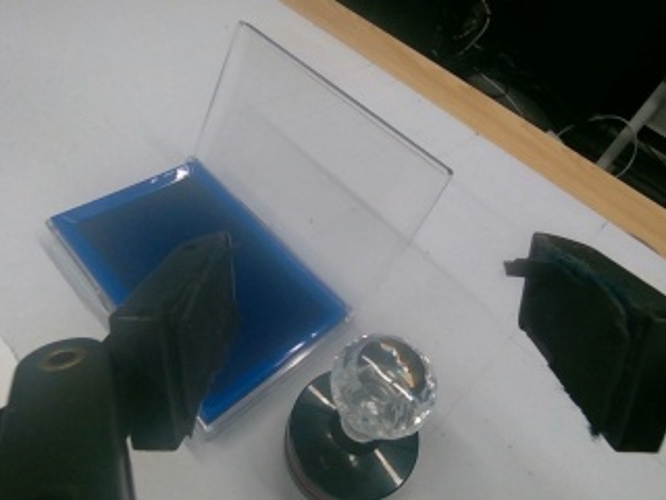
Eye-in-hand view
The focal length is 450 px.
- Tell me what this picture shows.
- Your open gripper is over a white table that holds an open blue ink pad and a round stamp with a clear knob.
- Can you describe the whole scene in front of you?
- Your two dark gripper fingers are spread apart above a white tabletop with a wooden edge. Between and behind them are a blue ink pad with its clear lid open and a stamp with a faceted, transparent handle. Beyond the table's edge it is dark, with some cables visible.
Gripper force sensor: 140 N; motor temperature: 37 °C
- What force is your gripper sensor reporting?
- My gripper force sensor is reporting 140 N.
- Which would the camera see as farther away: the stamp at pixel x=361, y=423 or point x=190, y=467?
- point x=190, y=467
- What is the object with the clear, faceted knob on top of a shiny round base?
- a stamp with a crystal-like handle
